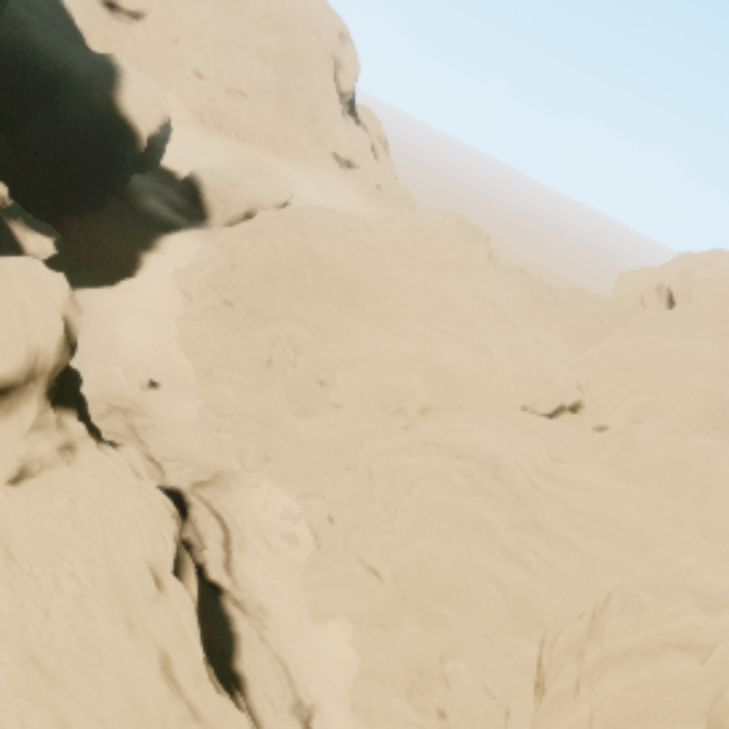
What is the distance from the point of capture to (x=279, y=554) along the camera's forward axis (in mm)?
43078

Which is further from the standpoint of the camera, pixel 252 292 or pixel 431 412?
pixel 252 292

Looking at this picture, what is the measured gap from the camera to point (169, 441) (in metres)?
48.4

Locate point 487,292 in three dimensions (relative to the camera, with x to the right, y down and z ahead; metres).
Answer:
(7.91, -4.63, 53.39)

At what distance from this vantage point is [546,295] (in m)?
58.7

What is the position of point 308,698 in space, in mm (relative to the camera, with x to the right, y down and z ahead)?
(-2086, 13184, 34749)

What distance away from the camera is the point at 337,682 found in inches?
1403

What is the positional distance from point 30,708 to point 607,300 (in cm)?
4870

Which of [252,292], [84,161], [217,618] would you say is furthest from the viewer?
[84,161]

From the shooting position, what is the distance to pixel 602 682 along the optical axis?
16902mm

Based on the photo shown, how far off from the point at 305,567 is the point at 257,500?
5.50m

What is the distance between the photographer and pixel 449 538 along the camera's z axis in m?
36.5

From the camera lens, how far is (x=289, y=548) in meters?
43.7

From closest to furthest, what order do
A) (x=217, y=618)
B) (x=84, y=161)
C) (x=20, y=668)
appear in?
(x=20, y=668)
(x=217, y=618)
(x=84, y=161)

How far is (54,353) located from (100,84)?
153 feet

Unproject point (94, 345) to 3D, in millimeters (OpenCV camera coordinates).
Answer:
(-17010, -1314, 56019)

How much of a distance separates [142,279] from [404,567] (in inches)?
1510

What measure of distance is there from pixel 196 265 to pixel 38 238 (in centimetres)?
1261

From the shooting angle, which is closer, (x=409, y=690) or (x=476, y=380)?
(x=409, y=690)

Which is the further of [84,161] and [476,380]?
[84,161]

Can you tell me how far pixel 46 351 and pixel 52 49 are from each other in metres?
47.9

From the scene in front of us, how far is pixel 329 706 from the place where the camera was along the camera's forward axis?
34508 mm

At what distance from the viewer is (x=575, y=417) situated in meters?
45.7
